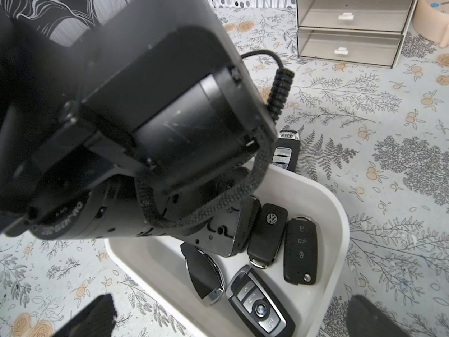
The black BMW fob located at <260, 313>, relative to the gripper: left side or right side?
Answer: right
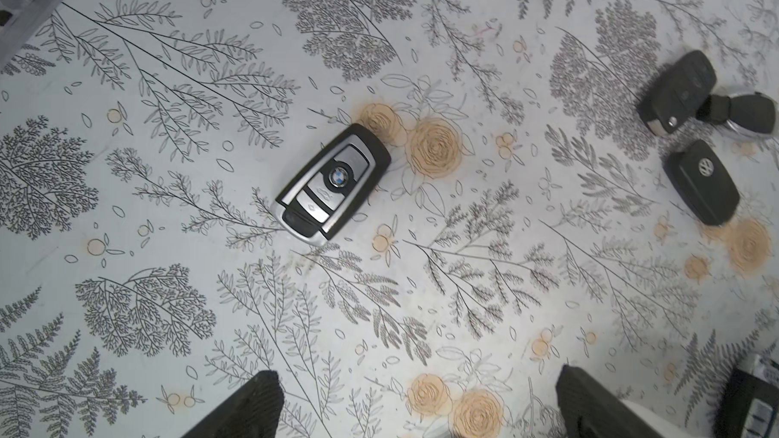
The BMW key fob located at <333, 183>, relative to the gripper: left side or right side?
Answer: left
